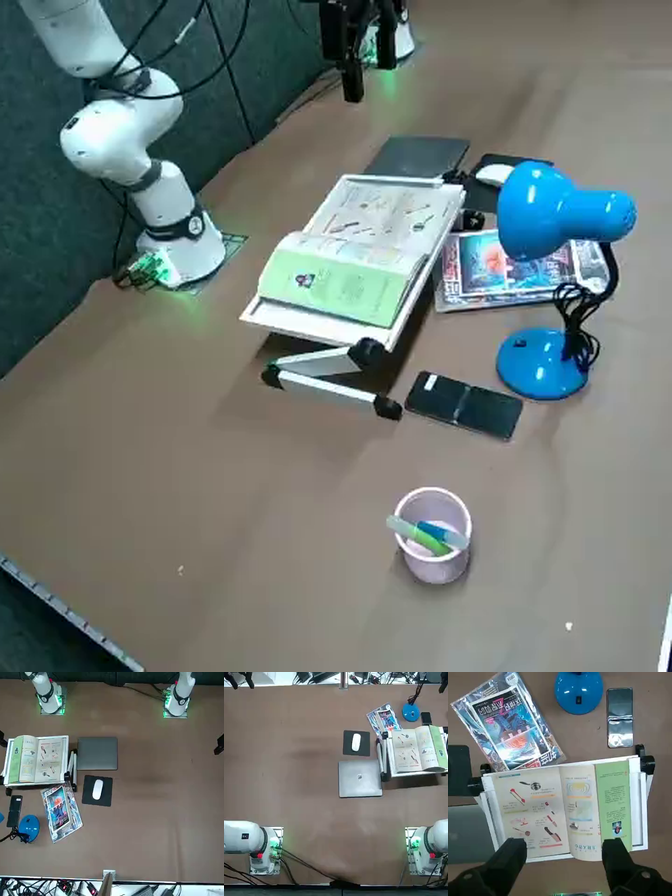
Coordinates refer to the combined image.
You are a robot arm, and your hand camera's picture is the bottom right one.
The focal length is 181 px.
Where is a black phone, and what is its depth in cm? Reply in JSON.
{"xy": [620, 716], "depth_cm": 53.0}
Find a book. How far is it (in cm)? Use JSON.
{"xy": [565, 807], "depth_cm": 45.4}
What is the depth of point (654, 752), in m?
0.56
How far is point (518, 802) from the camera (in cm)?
45.8
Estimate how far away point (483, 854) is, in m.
0.63
